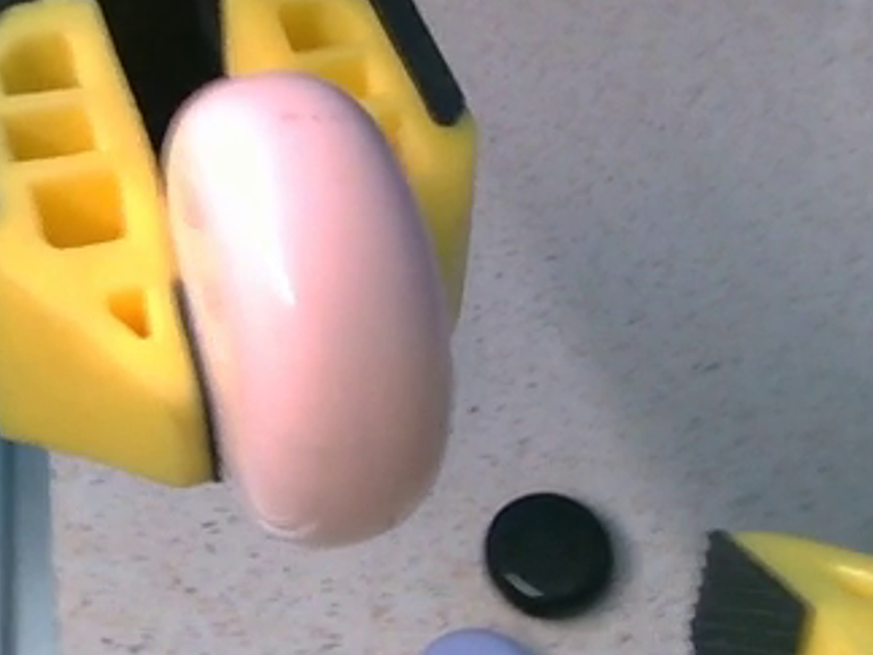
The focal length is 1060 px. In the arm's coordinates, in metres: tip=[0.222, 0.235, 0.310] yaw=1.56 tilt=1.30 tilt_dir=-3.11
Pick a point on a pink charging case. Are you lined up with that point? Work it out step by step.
Pink charging case: at (303, 241)
Spot straight below the gripper: below the image
Error right in the image ≈ 0.003 m
Error up in the image ≈ 0.019 m
Image right, in the arm's axes = (cos(yaw), sin(yaw)) = (cos(1.56), sin(1.56)) = (0.011, 1.000)
Image up, in the arm's axes = (-sin(yaw), cos(yaw)) = (-1.000, 0.011)
Move = error right * image right + error up * image up = 0.003 * (0.011, 1.000) + 0.019 * (-1.000, 0.011) = (-0.019, 0.003) m
New position = tip + move = (0.222, 0.235) + (-0.019, 0.003) = (0.203, 0.238) m
Length of the move = sqrt((-0.019)^2 + 0.003^2) = 0.019 m
Lined up (within 0.02 m)? 0.019 < 0.02, so yes
